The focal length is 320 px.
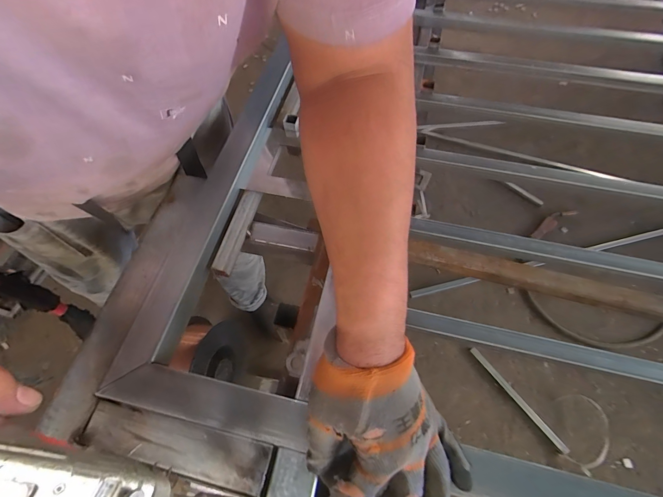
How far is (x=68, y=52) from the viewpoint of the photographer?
0.20m

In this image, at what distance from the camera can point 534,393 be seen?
1038 mm

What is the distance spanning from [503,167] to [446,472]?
128.1cm

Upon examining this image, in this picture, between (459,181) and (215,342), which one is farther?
(459,181)

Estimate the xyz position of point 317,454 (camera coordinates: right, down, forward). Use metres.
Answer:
(-0.012, 0.172, 0.270)

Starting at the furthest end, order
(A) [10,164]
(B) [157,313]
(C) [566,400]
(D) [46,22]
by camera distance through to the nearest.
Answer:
(C) [566,400], (B) [157,313], (A) [10,164], (D) [46,22]

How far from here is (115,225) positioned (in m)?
0.44

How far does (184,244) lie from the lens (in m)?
0.39

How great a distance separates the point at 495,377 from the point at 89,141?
1185 millimetres

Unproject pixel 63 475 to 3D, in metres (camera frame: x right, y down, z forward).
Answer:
(-0.130, 0.110, 0.157)

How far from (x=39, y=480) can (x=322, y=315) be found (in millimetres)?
246

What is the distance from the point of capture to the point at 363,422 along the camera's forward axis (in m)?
0.23

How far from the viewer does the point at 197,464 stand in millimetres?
289

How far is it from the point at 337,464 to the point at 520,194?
4.275 ft

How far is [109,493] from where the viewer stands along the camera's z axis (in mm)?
170

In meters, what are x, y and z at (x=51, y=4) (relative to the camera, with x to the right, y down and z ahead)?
(-0.151, -0.132, 0.174)

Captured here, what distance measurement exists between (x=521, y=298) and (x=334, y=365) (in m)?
1.11

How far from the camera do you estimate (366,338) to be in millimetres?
243

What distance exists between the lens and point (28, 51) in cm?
19.2

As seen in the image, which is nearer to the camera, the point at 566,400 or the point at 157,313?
the point at 157,313

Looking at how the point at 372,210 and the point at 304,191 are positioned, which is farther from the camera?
the point at 304,191

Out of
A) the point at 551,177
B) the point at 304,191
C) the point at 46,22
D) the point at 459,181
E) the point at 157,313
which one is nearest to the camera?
the point at 46,22

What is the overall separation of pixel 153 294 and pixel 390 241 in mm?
272
